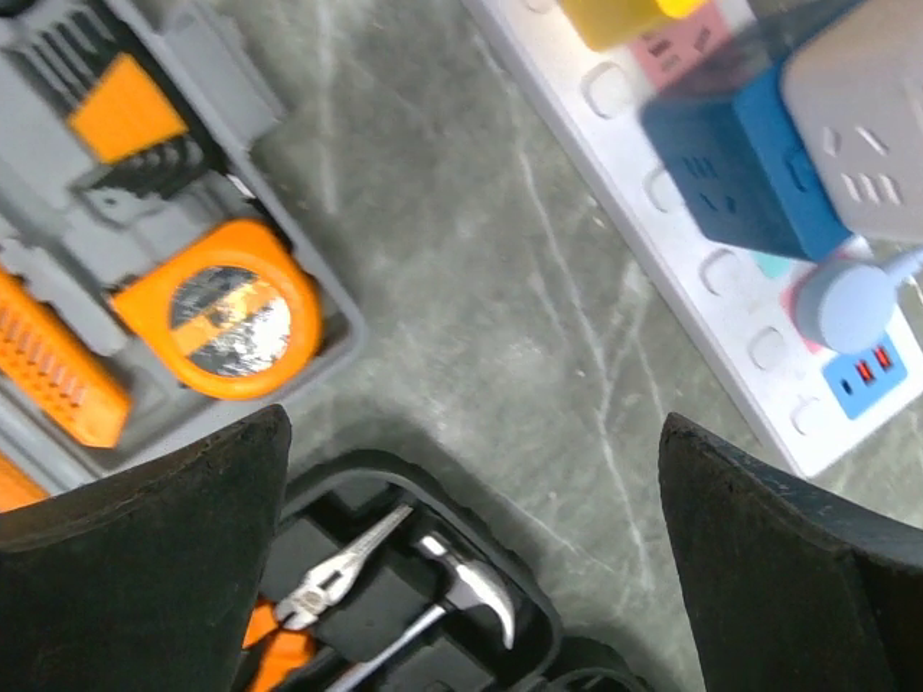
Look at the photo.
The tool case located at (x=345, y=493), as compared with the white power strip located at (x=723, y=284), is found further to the left in the image.
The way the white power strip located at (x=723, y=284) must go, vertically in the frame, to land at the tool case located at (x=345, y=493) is down.
